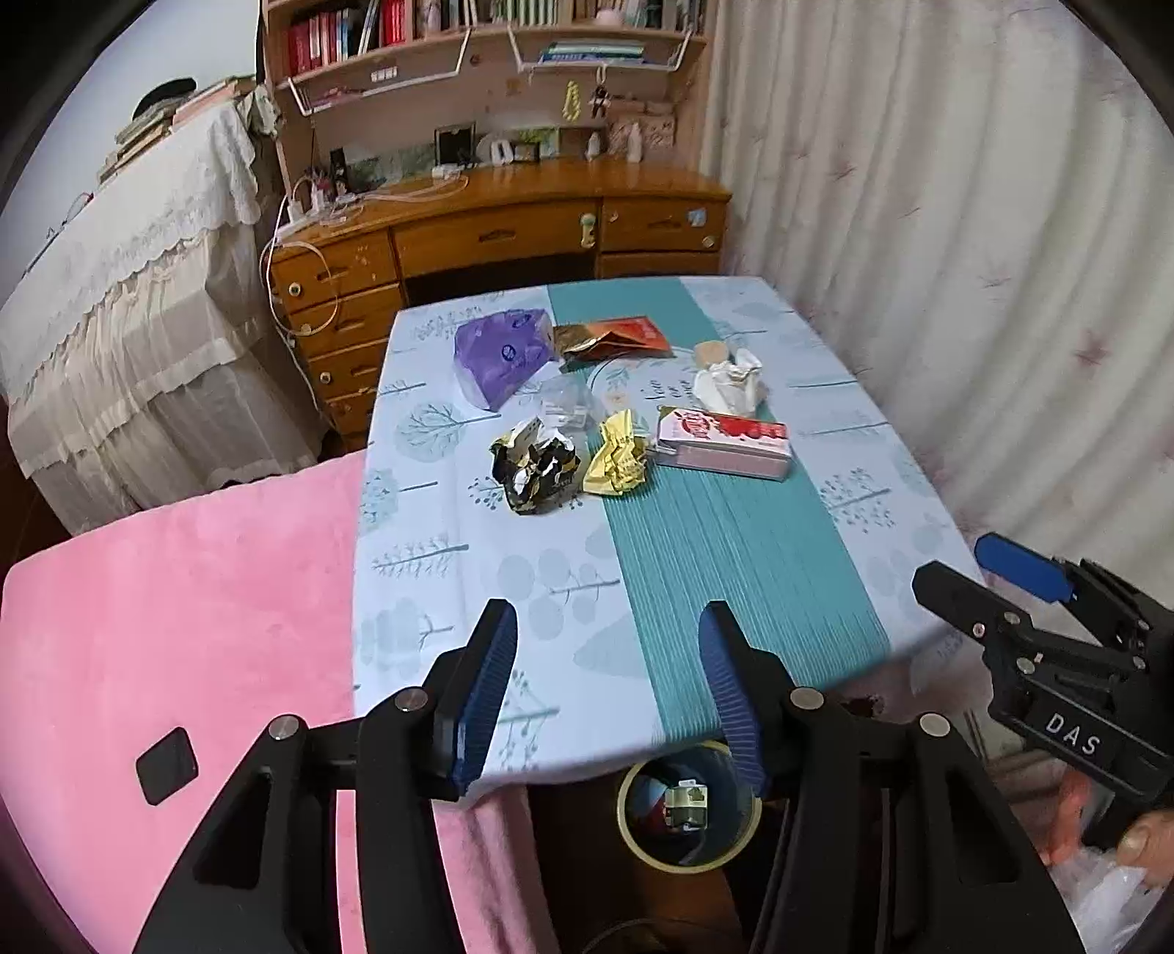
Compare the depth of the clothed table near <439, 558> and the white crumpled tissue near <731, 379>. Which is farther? The white crumpled tissue.
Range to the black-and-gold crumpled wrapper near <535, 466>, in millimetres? 415 millimetres.
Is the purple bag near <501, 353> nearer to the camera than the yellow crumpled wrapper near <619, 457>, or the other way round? The yellow crumpled wrapper.
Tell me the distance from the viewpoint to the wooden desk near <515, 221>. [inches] 37 inches.
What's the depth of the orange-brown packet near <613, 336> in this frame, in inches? 22 inches.
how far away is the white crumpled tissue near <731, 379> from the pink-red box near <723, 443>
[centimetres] 9 centimetres.
